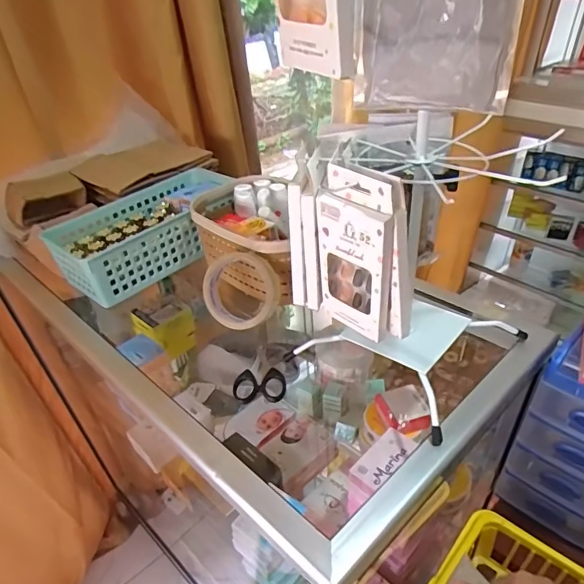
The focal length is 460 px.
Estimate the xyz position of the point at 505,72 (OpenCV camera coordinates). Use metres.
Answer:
(0.113, -0.113, 0.262)

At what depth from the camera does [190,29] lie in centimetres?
88.4

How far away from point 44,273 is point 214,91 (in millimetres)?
473

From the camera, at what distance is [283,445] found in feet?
2.131

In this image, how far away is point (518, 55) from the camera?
64.43 inches

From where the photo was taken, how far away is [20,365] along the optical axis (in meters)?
0.997

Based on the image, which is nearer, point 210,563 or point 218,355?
point 218,355

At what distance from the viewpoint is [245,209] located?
67.7 cm

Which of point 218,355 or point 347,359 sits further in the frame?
point 218,355

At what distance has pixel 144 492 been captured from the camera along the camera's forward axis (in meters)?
1.383

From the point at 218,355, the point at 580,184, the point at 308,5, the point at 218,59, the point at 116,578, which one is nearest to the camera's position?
the point at 308,5

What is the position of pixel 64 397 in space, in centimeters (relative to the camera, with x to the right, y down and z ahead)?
(-57.8, 27.3, 112.5)

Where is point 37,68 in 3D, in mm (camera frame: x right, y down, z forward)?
(-439, -376, 845)

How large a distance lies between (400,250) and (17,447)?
1.160 meters

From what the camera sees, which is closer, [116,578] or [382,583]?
[382,583]

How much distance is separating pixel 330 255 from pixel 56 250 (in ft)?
1.344

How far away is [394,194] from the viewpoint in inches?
13.67

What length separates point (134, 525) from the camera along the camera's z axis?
56.00 inches

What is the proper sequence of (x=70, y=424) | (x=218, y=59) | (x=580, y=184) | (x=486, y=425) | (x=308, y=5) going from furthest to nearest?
(x=580, y=184), (x=70, y=424), (x=218, y=59), (x=486, y=425), (x=308, y=5)

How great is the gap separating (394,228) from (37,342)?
0.929 m

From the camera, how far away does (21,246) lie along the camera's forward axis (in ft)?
2.432

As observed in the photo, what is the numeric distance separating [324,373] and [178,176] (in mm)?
403

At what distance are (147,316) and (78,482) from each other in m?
0.735
